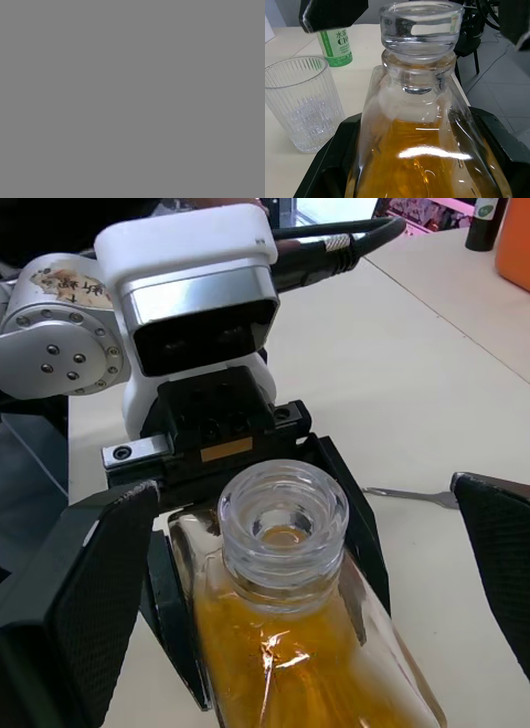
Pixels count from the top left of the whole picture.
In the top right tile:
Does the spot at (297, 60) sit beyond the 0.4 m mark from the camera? no
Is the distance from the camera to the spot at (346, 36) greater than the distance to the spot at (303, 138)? yes
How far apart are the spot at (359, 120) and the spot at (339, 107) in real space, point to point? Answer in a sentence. The vector from the spot at (359, 120) to the spot at (339, 107) has a length of 0.129 m.
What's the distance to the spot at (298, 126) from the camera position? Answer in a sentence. Seen from the camera, the spot at (298, 126) lies at a depth of 0.163 m.
